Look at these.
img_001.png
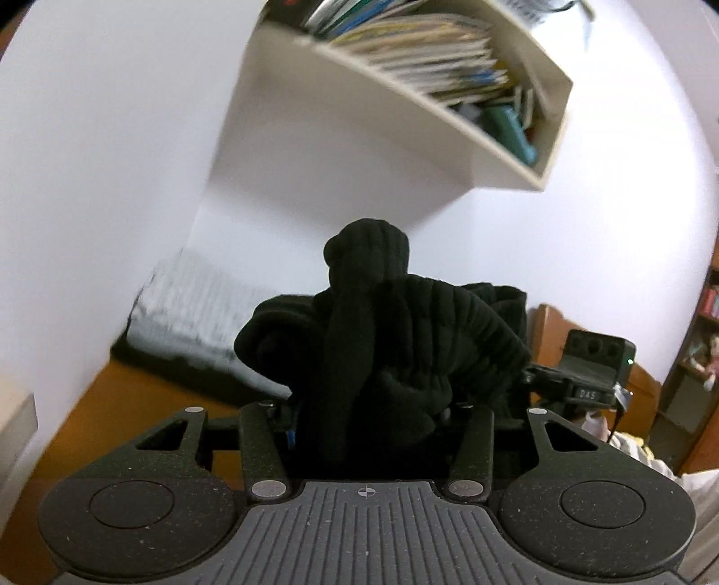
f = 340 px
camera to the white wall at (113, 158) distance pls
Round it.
17 centimetres, roughly.

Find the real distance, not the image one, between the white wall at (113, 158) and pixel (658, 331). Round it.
194 centimetres or so.

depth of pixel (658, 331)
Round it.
It's 120 centimetres away.

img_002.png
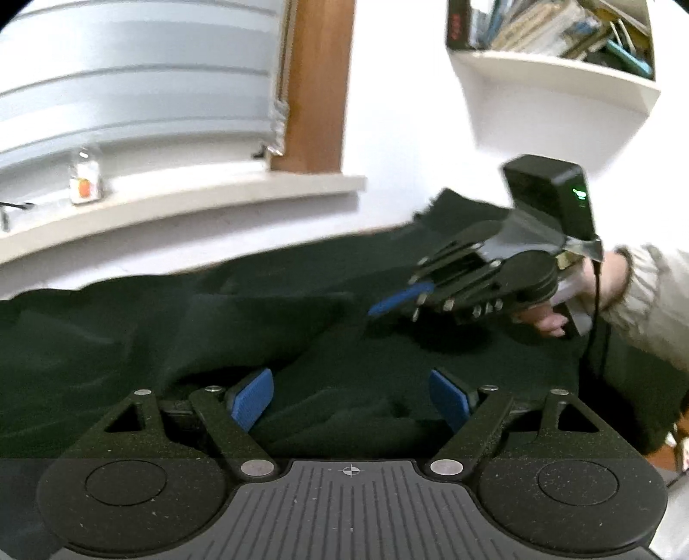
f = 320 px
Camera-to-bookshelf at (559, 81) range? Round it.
The depth is 56 centimetres.

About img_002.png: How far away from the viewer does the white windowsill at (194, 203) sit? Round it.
About 33 centimetres from the camera.

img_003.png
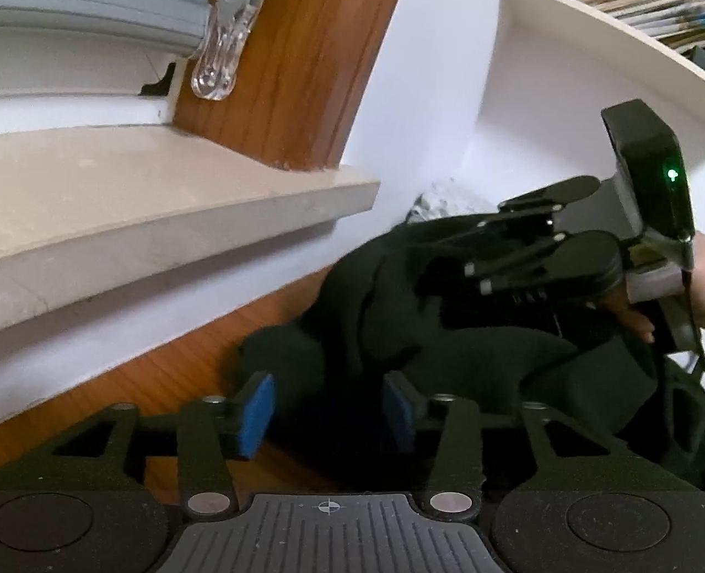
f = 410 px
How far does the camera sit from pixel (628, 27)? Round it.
Approximately 42 centimetres.

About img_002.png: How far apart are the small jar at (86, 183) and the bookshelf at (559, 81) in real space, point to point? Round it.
98 centimetres or so.

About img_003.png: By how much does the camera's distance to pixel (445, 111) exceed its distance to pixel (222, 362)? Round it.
It's 29 centimetres farther away.

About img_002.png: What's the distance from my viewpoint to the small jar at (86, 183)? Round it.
That's 26 centimetres.

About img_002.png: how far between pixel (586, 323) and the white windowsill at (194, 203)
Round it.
Estimated: 42 centimetres.

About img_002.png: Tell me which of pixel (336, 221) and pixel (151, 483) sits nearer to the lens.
Pixel (151, 483), I think.

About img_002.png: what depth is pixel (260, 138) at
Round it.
It's roughly 48 centimetres from the lens.

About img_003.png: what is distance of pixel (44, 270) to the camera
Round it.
About 10 centimetres.

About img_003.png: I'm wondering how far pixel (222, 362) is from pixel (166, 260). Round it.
About 12 centimetres.

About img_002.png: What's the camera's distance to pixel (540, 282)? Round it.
18 centimetres from the camera.

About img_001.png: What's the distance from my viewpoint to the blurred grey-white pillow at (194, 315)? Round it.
About 39 centimetres.

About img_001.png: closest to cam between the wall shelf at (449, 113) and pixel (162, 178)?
Pixel (162, 178) sits closer.

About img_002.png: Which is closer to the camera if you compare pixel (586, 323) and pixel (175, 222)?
Pixel (586, 323) is closer to the camera.

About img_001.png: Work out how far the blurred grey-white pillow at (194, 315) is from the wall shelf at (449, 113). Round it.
Around 46 centimetres.

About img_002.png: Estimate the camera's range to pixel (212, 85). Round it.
37 centimetres.

